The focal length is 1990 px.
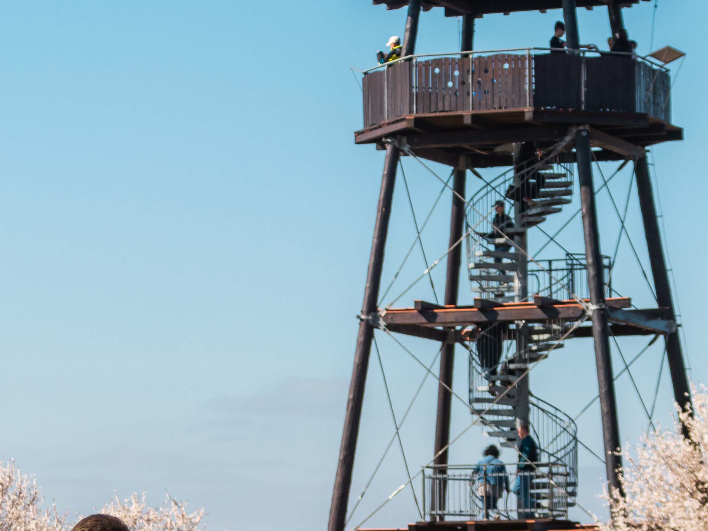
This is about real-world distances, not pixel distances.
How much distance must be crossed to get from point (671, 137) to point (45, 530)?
1374 inches

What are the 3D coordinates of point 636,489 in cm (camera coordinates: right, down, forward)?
(670, 533, 4770)

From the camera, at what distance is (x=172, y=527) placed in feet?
242

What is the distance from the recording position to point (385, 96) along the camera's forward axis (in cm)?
3913

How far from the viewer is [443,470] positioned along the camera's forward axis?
39.7 metres

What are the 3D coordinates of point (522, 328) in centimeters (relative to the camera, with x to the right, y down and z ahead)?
(328, 125, 3921)

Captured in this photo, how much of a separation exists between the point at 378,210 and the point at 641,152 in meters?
5.34

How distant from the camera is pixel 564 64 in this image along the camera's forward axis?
38.4 meters

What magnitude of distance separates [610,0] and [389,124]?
503cm

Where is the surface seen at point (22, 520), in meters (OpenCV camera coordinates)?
(-11.61, 8.92, 68.93)

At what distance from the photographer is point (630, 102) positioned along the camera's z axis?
127 feet

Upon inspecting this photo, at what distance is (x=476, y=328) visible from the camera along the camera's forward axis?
3953 centimetres

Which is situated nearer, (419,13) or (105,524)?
(105,524)

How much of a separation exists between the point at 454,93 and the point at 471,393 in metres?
5.90

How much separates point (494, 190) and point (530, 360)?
3.59 m

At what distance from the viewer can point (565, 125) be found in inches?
1524

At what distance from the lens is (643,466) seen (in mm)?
47988

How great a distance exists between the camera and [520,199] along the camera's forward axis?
39957 millimetres

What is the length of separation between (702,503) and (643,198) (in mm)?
10183

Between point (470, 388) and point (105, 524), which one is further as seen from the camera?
point (470, 388)

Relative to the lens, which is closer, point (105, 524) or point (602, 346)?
point (105, 524)
